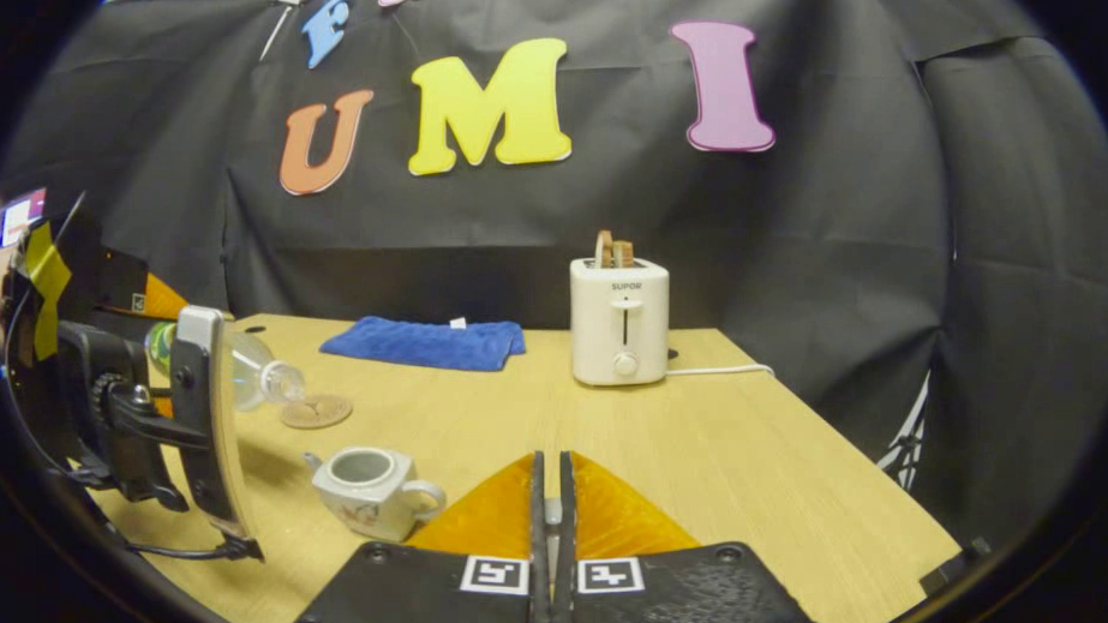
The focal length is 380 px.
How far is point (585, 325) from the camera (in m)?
0.473
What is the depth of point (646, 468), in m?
0.286
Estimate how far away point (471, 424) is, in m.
0.378
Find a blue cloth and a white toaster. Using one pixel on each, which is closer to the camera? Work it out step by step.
Blue cloth: pixel (387, 340), depth ≈ 61.2 cm
White toaster: pixel (621, 298), depth ≈ 44.8 cm
Comparison: 44.8 < 61.2
Closer to the camera: white toaster
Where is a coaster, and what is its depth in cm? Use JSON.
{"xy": [317, 412], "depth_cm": 35.9}
